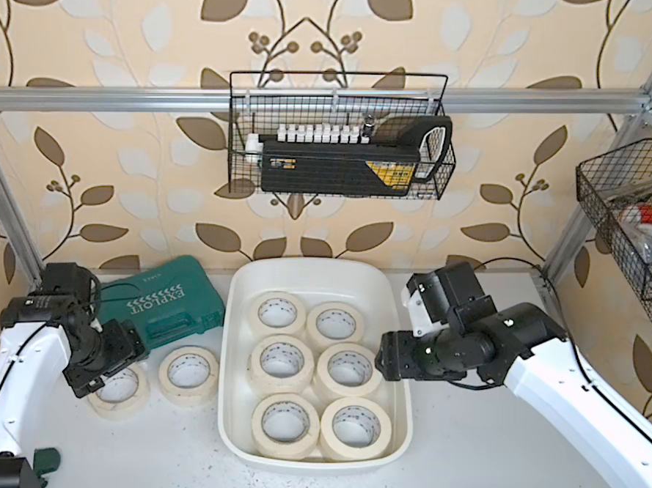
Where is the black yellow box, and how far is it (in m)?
(398, 153), 0.852 m
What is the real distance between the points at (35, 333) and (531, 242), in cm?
107.6
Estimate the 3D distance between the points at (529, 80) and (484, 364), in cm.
61.5
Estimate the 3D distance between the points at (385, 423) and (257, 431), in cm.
21.5
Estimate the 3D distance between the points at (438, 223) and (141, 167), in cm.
63.4
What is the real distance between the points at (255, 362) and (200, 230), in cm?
35.6
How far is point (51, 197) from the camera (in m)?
1.117
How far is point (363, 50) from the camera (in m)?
0.892
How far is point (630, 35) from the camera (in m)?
0.866
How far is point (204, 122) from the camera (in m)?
0.987
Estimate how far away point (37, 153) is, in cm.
103.6
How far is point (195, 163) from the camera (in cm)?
105.1
